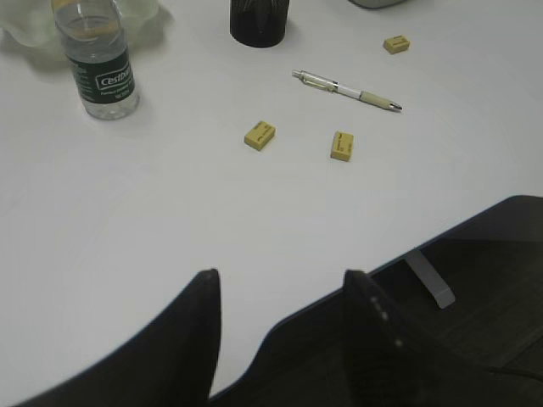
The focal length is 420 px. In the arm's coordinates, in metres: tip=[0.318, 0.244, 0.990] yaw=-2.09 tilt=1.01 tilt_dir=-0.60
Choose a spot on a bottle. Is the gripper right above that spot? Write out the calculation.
Bottle: at (87, 25)
Going straight down, the gripper lands: below the picture
Offset right in the picture ≈ -0.153 m
Offset up in the picture ≈ 0.292 m
Picture right, in the arm's axes = (cos(yaw), sin(yaw)) = (cos(-2.09), sin(-2.09)) = (-0.496, -0.868)
Picture up, in the arm's axes = (-sin(yaw), cos(yaw)) = (0.868, -0.496)
Move = offset right × picture right + offset up × picture up = -0.153 × (-0.496, -0.868) + 0.292 × (0.868, -0.496) = (0.329, -0.012) m
Target = tip + move = (0.318, 0.244) + (0.329, -0.012) = (0.647, 0.232) m
Distance to move = √(0.329² + (-0.012)²) = 0.329 m
Lined up (within 0.02 m)? 0.329 ≥ 0.02, so no
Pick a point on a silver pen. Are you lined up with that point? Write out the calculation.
Silver pen: at (316, 80)
Going straight down, the gripper lands: below the picture
Offset right in the picture ≈ 0.078 m
Offset up in the picture ≈ 0.377 m
Picture right, in the arm's axes = (cos(yaw), sin(yaw)) = (cos(-2.09), sin(-2.09)) = (-0.496, -0.868)
Picture up, in the arm's axes = (-sin(yaw), cos(yaw)) = (0.868, -0.496)
Move = offset right × picture right + offset up × picture up = 0.078 × (-0.496, -0.868) + 0.377 × (0.868, -0.496) = (0.289, -0.255) m
Target = tip + move = (0.318, 0.244) + (0.289, -0.255) = (0.607, -0.011) m
Distance to move = √(0.289² + (-0.255)²) = 0.385 m
Lined up (within 0.02 m)? 0.385 ≥ 0.02, so no
